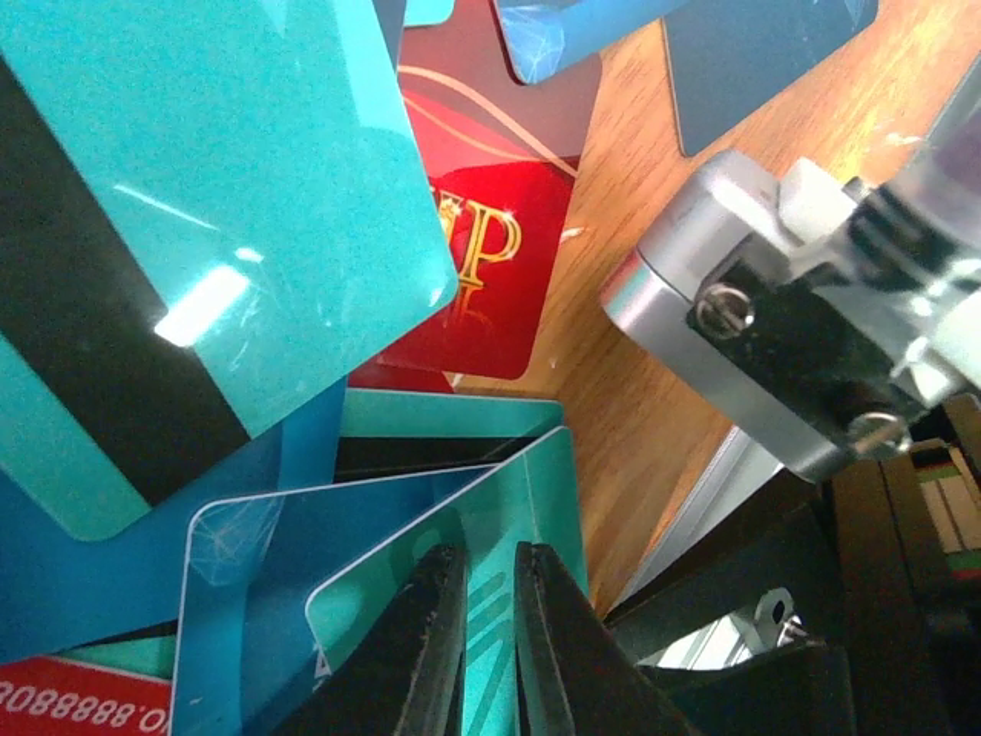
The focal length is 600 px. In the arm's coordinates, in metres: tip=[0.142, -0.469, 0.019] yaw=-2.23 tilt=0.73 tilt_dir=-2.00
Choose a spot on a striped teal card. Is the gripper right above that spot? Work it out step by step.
Striped teal card: pixel (515, 499)
Where the gripper would land: (461, 555)
Offset right in the picture ≈ 0.012 m
Offset up in the picture ≈ 0.006 m
Picture right, in the arm's axes = (cos(yaw), sin(yaw)) = (cos(-2.23), sin(-2.23)) = (-0.612, -0.790)
Picture up, in the arm's axes = (-sin(yaw), cos(yaw)) = (0.790, -0.612)
Move = offset right * picture right + offset up * picture up = 0.012 * (-0.612, -0.790) + 0.006 * (0.790, -0.612) = (-0.003, -0.013) m
Goal = tip + move = (0.142, -0.469) + (-0.003, -0.013) = (0.139, -0.482) m
Length of the move = sqrt((-0.003)^2 + (-0.013)^2) = 0.013 m
Lined up (within 0.02 m)? 0.013 < 0.02, so yes
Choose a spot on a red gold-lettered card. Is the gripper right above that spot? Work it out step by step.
Red gold-lettered card: pixel (483, 261)
Where the gripper would land: (461, 555)
Offset right in the picture ≈ 0.005 m
Offset up in the picture ≈ 0.048 m
Picture right, in the arm's axes = (cos(yaw), sin(yaw)) = (cos(-2.23), sin(-2.23)) = (-0.612, -0.790)
Picture up, in the arm's axes = (-sin(yaw), cos(yaw)) = (0.790, -0.612)
Move = offset right * picture right + offset up * picture up = 0.005 * (-0.612, -0.790) + 0.048 * (0.790, -0.612) = (0.035, -0.033) m
Goal = tip + move = (0.142, -0.469) + (0.035, -0.033) = (0.177, -0.502) m
Length of the move = sqrt(0.035^2 + (-0.033)^2) = 0.048 m
Lined up (within 0.02 m)? 0.048 >= 0.02, so no
